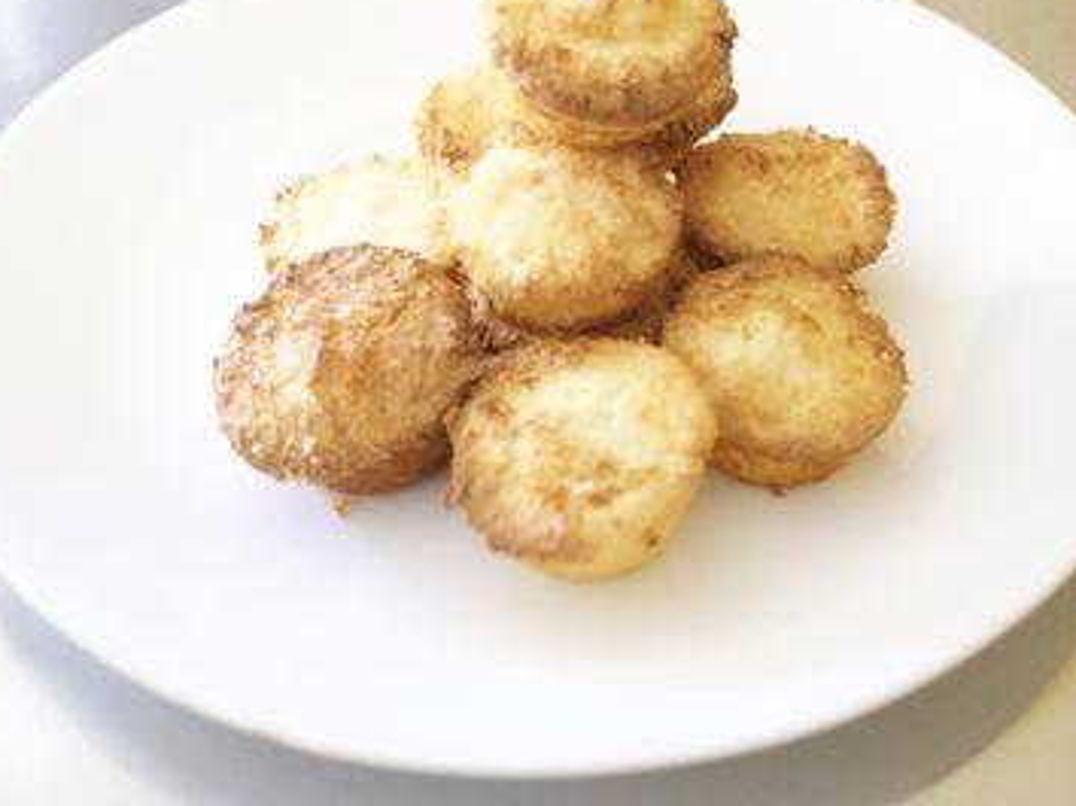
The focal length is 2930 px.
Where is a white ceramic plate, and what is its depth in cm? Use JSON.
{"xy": [402, 576], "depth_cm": 51.0}
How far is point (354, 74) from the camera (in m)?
0.627
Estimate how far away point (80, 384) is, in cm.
54.4
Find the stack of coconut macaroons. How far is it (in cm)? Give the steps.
Location: (575, 284)
Edges: (223, 418), (879, 168)
Size in pixels = √((879 - 223)² + (418 - 168)²) = 702 px
Physical size ≈ 12.7 cm
Distance = focal length · physical size / size in pixels = 2930 · 12.7 / 702 = 53.0 cm
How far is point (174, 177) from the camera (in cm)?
59.5
